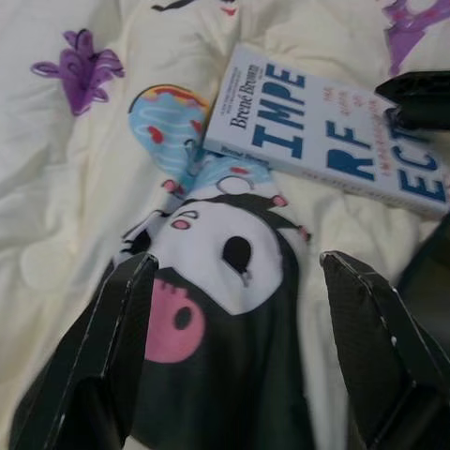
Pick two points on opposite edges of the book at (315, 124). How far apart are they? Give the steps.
True size ≈ 19.9 cm
Opposite edges: (218, 95), (442, 162)
Size in pixels = √((442 − 218)² + (162 − 95)²) = 234 px
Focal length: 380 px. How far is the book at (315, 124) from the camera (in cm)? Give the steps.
Depth = focal length × true size ÷ size in pixels = 380 × 19.9 ÷ 234 = 32.3 cm
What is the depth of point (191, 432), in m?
0.149
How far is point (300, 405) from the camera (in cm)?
17.8
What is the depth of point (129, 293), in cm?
8.4
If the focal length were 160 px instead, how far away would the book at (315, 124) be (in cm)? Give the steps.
Depth = focal length × true size ÷ size in pixels = 160 × 19.9 ÷ 234 = 13.6 cm
